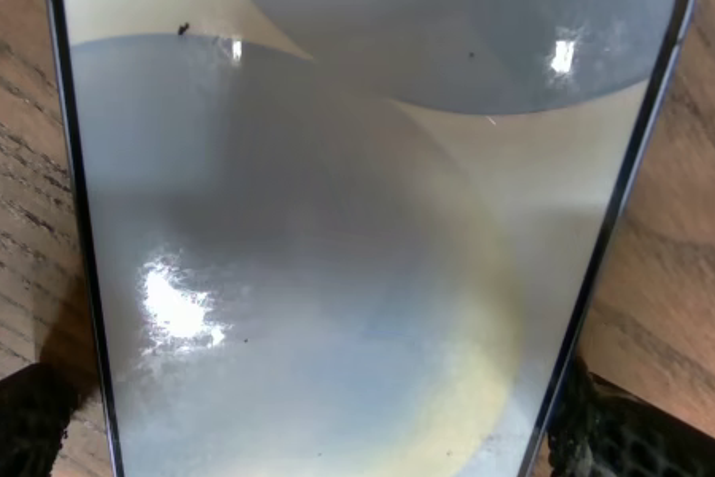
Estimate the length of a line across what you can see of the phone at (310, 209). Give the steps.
Actual size ≈ 7.5 cm
Edges: (78, 209), (620, 209)
Size in the image = 620 - 78 = 542 px
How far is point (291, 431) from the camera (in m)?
0.09
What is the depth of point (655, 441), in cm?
7.0
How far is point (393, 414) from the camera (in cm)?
8.6
